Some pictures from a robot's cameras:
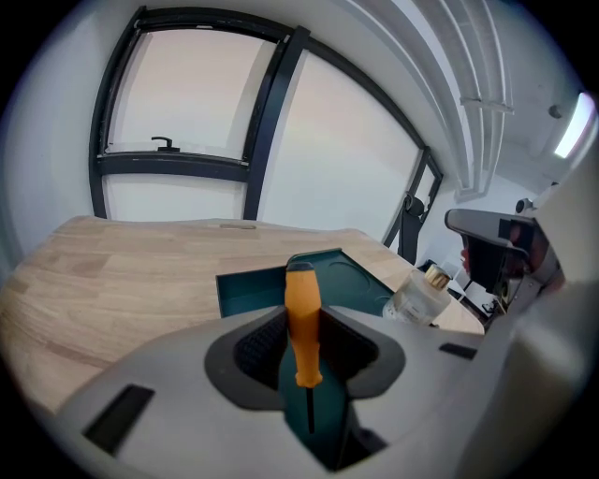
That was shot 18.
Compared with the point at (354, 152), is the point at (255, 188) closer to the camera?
yes
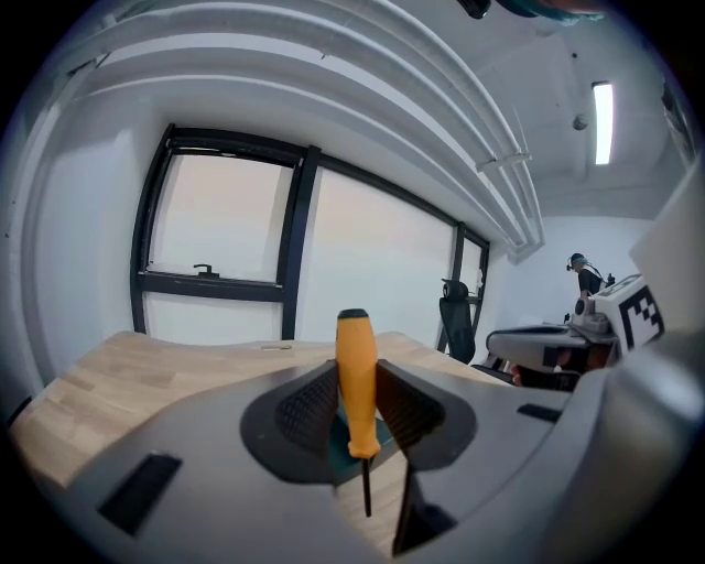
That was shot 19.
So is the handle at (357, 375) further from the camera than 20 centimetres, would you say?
no
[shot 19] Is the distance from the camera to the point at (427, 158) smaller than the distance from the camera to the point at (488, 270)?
yes
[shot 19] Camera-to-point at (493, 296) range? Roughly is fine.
about 195 centimetres
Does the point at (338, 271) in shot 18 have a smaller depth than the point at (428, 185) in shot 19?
yes
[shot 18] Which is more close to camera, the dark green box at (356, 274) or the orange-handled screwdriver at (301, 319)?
the orange-handled screwdriver
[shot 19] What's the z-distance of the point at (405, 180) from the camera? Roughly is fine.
about 102 centimetres
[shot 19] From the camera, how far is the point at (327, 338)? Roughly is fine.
about 106 centimetres
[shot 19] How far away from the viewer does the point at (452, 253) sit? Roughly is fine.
about 162 centimetres
